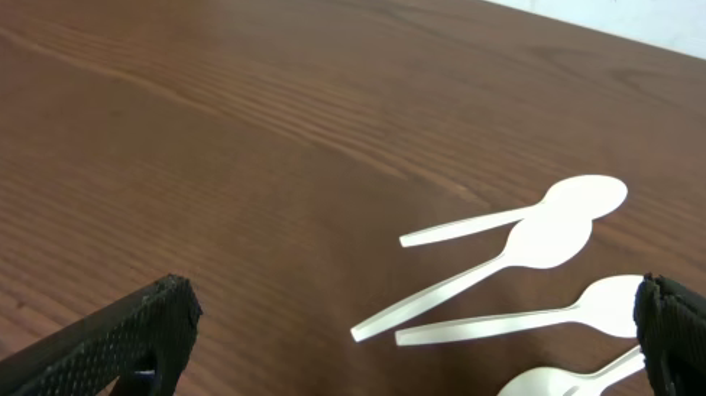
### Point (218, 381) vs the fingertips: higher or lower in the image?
lower

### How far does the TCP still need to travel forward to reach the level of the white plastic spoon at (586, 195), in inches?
approx. 8.3 inches

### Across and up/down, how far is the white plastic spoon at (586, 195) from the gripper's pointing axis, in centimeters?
right by 12.6 centimeters / down by 11.3 centimeters

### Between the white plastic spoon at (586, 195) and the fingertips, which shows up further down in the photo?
the fingertips

